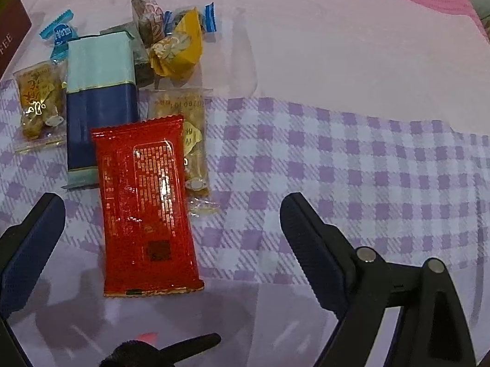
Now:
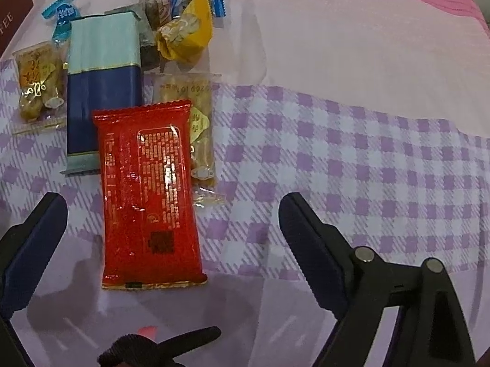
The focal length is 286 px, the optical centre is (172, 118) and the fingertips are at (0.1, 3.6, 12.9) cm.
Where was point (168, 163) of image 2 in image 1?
[163, 175]
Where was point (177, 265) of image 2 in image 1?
[174, 272]
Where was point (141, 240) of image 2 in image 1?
[139, 249]
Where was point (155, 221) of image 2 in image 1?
[152, 231]
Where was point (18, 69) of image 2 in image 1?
[18, 89]
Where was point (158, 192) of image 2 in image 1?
[154, 203]
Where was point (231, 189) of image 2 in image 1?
[225, 198]
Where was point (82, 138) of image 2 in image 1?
[82, 154]
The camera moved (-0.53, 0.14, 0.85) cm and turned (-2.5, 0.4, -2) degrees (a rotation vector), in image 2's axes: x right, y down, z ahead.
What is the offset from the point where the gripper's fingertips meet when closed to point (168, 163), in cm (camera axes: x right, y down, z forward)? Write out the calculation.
Match in image 1: (163, 175)
Lens distortion: small
Without the rotation = (163, 175) rotated by (2.5, -0.4, 2) degrees = (159, 162)
Parallax in x = 159 - 168 = -9 px, too small to triangulate
Depth by eye: about 14.3 cm
Right of the camera = (x - centre x) * depth / focal length = (168 - 172) * 14.3 / 286 = -0.2 cm
Down from the camera = (y - centre y) * depth / focal length = (163 - 118) * 14.3 / 286 = 2.2 cm
From the fingertips = (right, down, depth) - fingertips = (-0.2, 2.2, 14.3) - (0.1, 3.6, 12.9) = (-0.3, -1.4, 1.4) cm
Would the fingertips close on that exact spot? no
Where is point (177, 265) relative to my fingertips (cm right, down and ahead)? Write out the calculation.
Match in image 1: (174, 272)
Lens distortion: too large to triangulate
Depth by eye: about 13.1 cm
Right of the camera: about 0.2 cm
Down from the camera: about 7.5 cm
From the fingertips = (right, down, depth) - fingertips = (0.2, 7.5, 13.1) - (0.1, 3.6, 12.9) = (0.1, 3.9, 0.2) cm
Would the fingertips close on that exact spot? no
